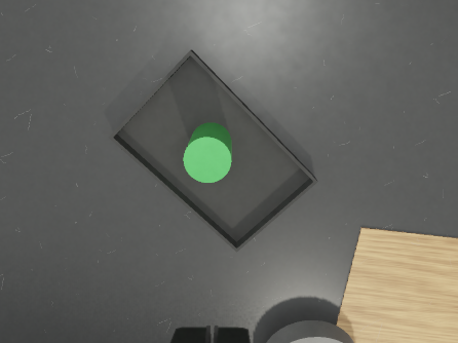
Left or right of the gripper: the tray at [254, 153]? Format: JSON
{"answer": "right"}
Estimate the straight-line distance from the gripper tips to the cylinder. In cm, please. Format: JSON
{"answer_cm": 20.3}
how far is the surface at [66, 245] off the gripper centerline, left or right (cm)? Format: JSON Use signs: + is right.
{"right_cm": -16.4}
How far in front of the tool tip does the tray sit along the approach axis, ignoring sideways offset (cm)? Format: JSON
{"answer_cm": 25.6}
